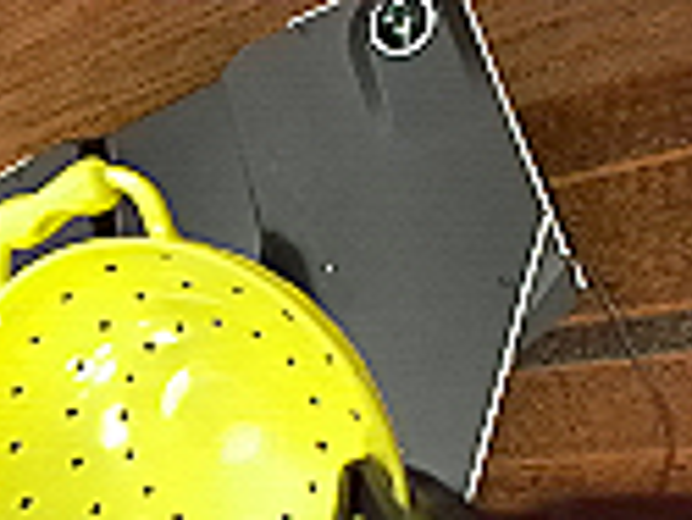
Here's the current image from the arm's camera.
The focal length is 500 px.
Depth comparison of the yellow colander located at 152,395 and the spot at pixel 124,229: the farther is the spot at pixel 124,229.
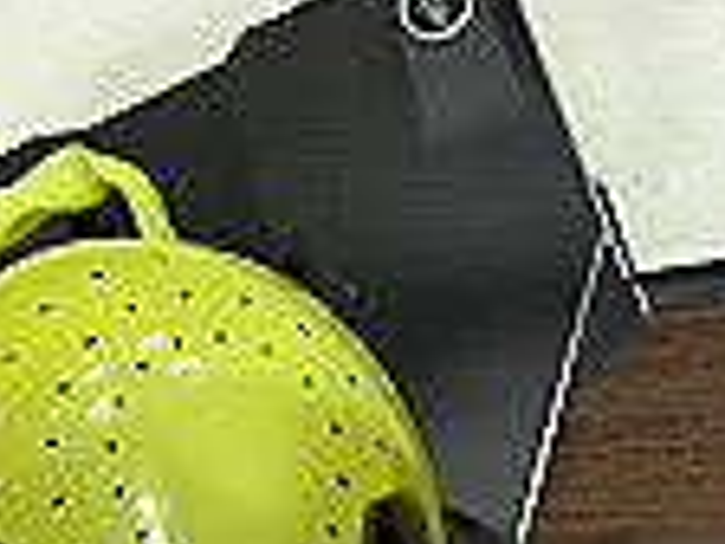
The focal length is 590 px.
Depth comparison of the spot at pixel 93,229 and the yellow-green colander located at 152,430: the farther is the spot at pixel 93,229.
